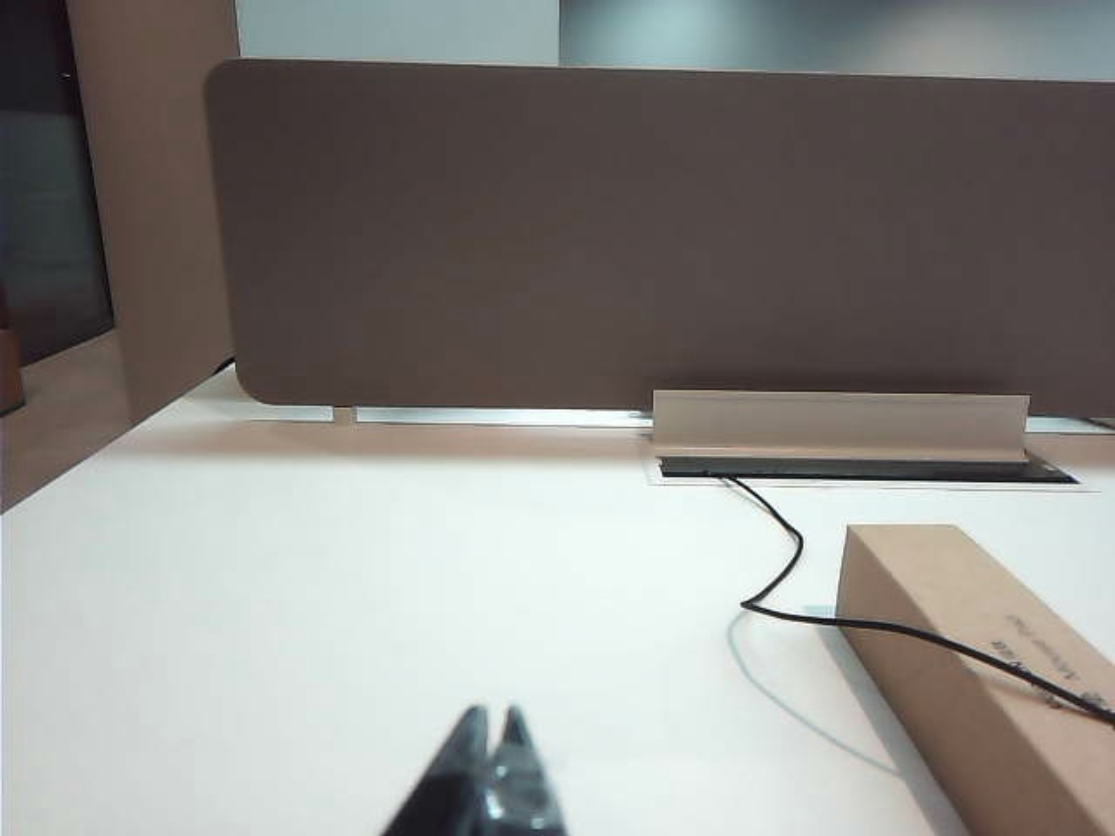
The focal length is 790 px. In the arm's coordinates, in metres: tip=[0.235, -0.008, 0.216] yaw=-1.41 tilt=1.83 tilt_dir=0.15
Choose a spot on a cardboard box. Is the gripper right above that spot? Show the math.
Cardboard box: at (976, 669)
Spot straight below the gripper: below the image
Gap right in the image: about 0.179 m
Gap up in the image: about 0.216 m
Image right, in the arm's axes = (cos(yaw), sin(yaw)) = (cos(-1.41), sin(-1.41)) = (0.160, -0.987)
Image up, in the arm's axes = (-sin(yaw), cos(yaw)) = (0.987, 0.160)
Move = gap right * image right + gap up * image up = 0.179 * (0.160, -0.987) + 0.216 * (0.987, 0.160) = (0.242, -0.142) m
New position = tip + move = (0.235, -0.008) + (0.242, -0.142) = (0.477, -0.150) m
Distance to move = sqrt(0.242^2 + (-0.142)^2) = 0.281 m
Lined up (within 0.02 m)? 0.281 >= 0.02, so no
